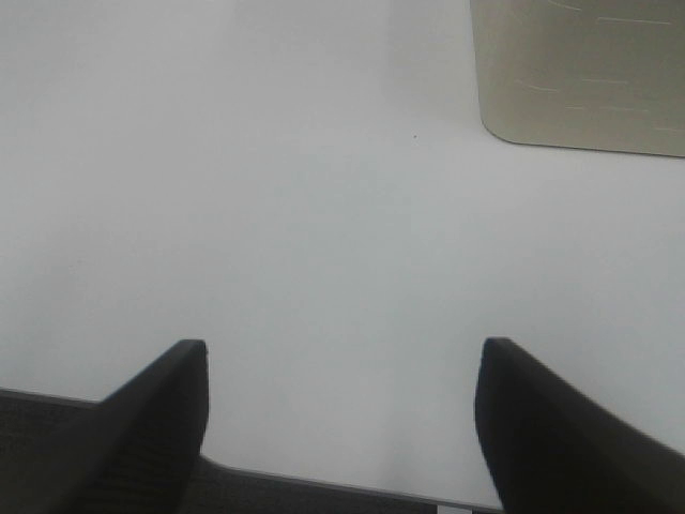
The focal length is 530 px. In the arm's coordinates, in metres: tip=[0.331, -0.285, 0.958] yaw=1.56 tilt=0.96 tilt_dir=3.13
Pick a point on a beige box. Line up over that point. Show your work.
Beige box: at (578, 74)
Where the gripper would land: below the picture
Gap right in the picture ≈ 0.178 m
Gap up in the picture ≈ 0.277 m
Picture right, in the arm's axes = (cos(yaw), sin(yaw)) = (cos(1.56), sin(1.56)) = (0.011, 1.000)
Picture up, in the arm's axes = (-sin(yaw), cos(yaw)) = (-1.000, 0.011)
Move = gap right × picture right + gap up × picture up = 0.178 × (0.011, 1.000) + 0.277 × (-1.000, 0.011) = (-0.275, 0.181) m
New position = tip + move = (0.331, -0.285) + (-0.275, 0.181) = (0.056, -0.104) m
Length of the move = √((-0.275)² + 0.181²) = 0.329 m
Lined up to begin with (within 0.02 m)? 0.329 ≥ 0.02, so no
